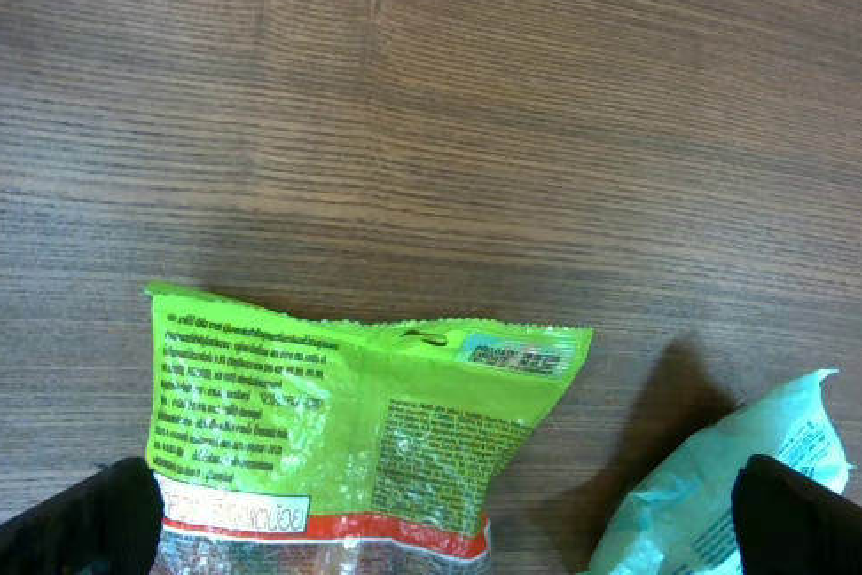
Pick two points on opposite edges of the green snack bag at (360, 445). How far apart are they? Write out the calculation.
Physical size ≈ 11.7 cm
Opposite edges: (150, 441), (515, 449)
Apparent size = sqrt((515 - 150)^2 + (449 - 441)^2) = 365 px
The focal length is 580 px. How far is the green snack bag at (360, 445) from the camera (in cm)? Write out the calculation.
Distance from the camera = focal length * physical size / apparent size = 580 * 11.7 / 365 = 18.6 cm
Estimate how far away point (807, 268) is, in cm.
26.0
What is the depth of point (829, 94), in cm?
25.7
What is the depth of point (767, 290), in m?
0.255
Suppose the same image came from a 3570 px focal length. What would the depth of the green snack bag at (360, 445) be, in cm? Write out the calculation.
Distance from the camera = focal length * physical size / apparent size = 3570 * 11.7 / 365 = 114.4 cm
